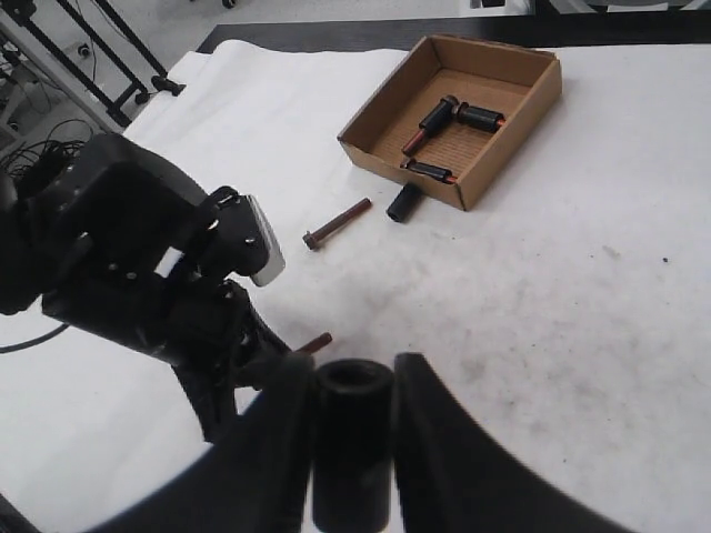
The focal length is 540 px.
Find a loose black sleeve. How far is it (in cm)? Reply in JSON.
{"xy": [406, 202], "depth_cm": 49.3}
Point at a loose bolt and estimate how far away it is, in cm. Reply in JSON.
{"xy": [338, 223], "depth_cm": 52.1}
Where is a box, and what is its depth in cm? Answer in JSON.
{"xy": [513, 139], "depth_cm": 47.8}
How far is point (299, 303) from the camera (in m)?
0.493
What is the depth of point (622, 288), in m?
0.387
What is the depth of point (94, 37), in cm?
219.4
